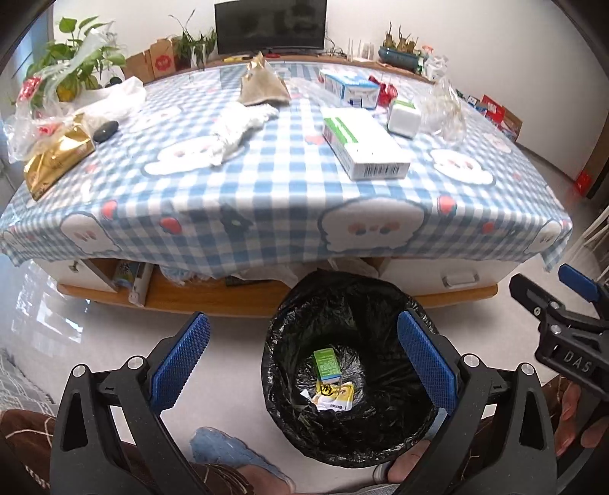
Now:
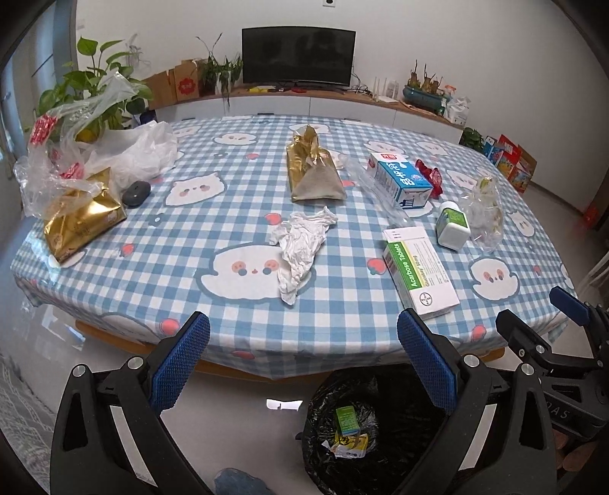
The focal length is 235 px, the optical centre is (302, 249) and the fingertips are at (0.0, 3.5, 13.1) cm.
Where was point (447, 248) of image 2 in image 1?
[399, 134]
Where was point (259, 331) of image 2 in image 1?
[183, 191]
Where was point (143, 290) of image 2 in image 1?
[96, 189]
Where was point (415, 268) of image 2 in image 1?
[352, 132]
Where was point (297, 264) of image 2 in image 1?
[226, 134]
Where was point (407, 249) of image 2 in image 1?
[346, 121]
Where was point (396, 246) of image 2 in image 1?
[332, 119]
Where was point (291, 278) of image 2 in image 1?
[220, 146]
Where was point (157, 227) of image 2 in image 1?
[118, 147]
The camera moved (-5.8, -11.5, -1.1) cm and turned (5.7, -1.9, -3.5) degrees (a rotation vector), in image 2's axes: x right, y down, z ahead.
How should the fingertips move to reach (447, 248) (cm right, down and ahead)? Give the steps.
Same point in image 1: (399, 134)
Lens distortion: too large to triangulate
Estimated depth: about 28.9 cm
Right of the camera: about 20.7 cm
Down from the camera: about -0.3 cm
From the fingertips = (right, down, depth) - fingertips = (20.7, -0.3, 28.9) - (0.0, 3.5, 13.1) = (20.7, -3.8, 15.8) cm
Between the fingers? no
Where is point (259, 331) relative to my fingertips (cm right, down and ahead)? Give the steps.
Same point in image 1: (183, 191)
Lens distortion: too large to triangulate
Estimated depth: about 20.7 cm
Right of the camera: about -4.0 cm
Down from the camera: about 7.6 cm
From the fingertips = (right, down, depth) - fingertips = (-4.0, 7.6, 20.7) - (0.0, 3.5, 13.1) = (-4.0, 4.1, 7.6) cm
Between the fingers? no
